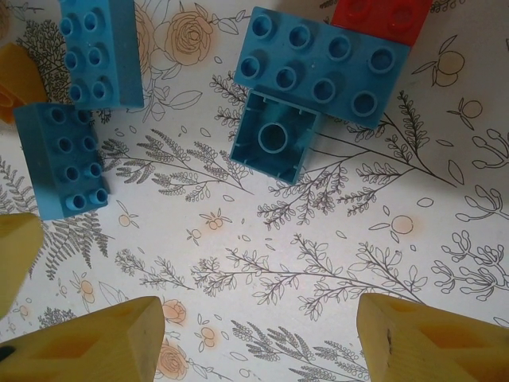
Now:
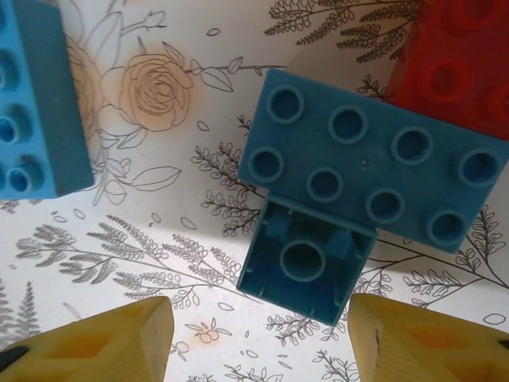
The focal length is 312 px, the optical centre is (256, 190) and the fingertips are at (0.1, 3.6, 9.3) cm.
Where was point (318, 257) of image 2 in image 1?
[283, 134]
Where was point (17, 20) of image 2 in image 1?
out of view
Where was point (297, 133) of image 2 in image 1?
[268, 45]
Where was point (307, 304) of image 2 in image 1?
[275, 170]
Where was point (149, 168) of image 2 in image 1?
[181, 92]
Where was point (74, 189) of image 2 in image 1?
[131, 105]
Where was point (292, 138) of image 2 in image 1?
[265, 49]
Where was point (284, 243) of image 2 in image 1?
[261, 125]
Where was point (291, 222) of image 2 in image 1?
[266, 110]
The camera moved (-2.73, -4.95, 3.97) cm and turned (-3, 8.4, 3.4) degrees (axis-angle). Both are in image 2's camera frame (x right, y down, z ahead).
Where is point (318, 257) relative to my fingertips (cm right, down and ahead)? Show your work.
In image 1: (283, 134)
Lens distortion: small
Corrected for the turn = (283, 134) rotated by (3, -8.4, -3.4) degrees = (233, 117)
Disparity in y = 117 - 257 = -140 px
Pixels from centre = 117 - 190 = -73 px
Depth = (focal length * move down - pixels from centre * move ahead) / disparity = (312 * (-4.95) - (-73) * 3.97) / (-140) = (-1544.4 - (-289.81)) / (-140) = -1254.59 / (-140) = 9.0 cm
Right of the camera = (x - centre x) * depth / focal length = (318 - 256) * 9.0 / 312 = 1.8 cm
Down from the camera = (y - centre y) * depth / focal length = (257 - 190) * 9.0 / 312 = 1.9 cm
From the fingertips = (right, down, depth) - fingertips = (1.8, 1.9, 9.0) - (0.1, 3.6, 9.3) = (1.7, -1.7, -0.3) cm
Between the fingers? maybe
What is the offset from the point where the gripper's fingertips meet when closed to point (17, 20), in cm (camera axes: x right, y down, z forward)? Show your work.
In image 1: out of view, so can't triangulate
Depth by eye ~ 9.1 cm
Right of the camera ~ -7.1 cm
Down from the camera ~ -5.1 cm
From the fingertips = (right, down, depth) - fingertips = (-7.1, -5.1, 9.1) - (0.1, 3.6, 9.3) = (-7.2, -8.7, -0.2) cm
Between the fingers? no
